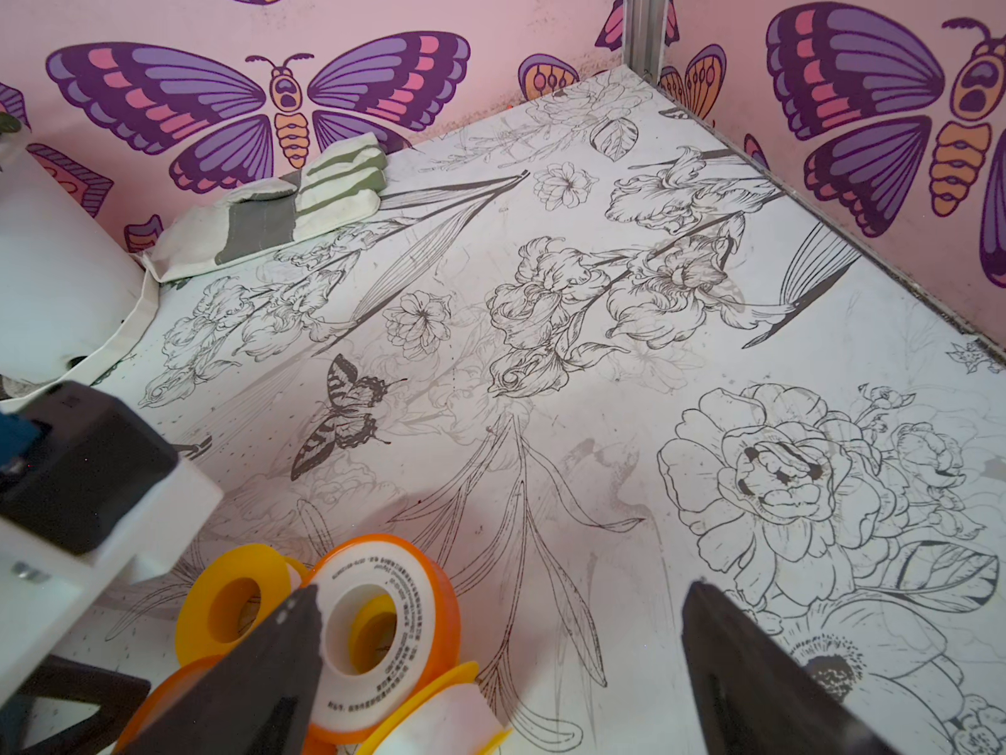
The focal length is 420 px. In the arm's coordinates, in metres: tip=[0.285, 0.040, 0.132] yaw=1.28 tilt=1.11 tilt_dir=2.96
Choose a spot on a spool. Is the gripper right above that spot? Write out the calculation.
Spool: at (250, 577)
Spot straight below the gripper: (558, 662)
Error right in the picture ≈ -0.154 m
Error up in the picture ≈ 0.032 m
Picture right, in the arm's axes = (cos(yaw), sin(yaw)) = (cos(1.28), sin(1.28)) = (0.287, 0.958)
Picture up, in the arm's axes = (-sin(yaw), cos(yaw)) = (-0.958, 0.287)
Move = error right × picture right + error up × picture up = -0.154 × (0.287, 0.958) + 0.032 × (-0.958, 0.287) = (-0.075, -0.138) m
Target = tip + move = (0.285, 0.040) + (-0.075, -0.138) = (0.210, -0.098) m
Length of the move = √((-0.075)² + (-0.138)²) = 0.157 m
Lined up (within 0.02 m)? 0.157 ≥ 0.02, so no
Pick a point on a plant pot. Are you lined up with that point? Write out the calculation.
Plant pot: at (24, 281)
Spot straight below the gripper: (558, 662)
Error right in the picture ≈ -0.368 m
Error up in the picture ≈ 0.212 m
Picture right, in the arm's axes = (cos(yaw), sin(yaw)) = (cos(1.28), sin(1.28)) = (0.287, 0.958)
Picture up, in the arm's axes = (-sin(yaw), cos(yaw)) = (-0.958, 0.287)
Move = error right × picture right + error up × picture up = -0.368 × (0.287, 0.958) + 0.212 × (-0.958, 0.287) = (-0.309, -0.292) m
Target = tip + move = (0.285, 0.040) + (-0.309, -0.292) = (-0.024, -0.252) m
Length of the move = √((-0.309)² + (-0.292)²) = 0.425 m
Lined up (within 0.02 m)? 0.425 ≥ 0.02, so no
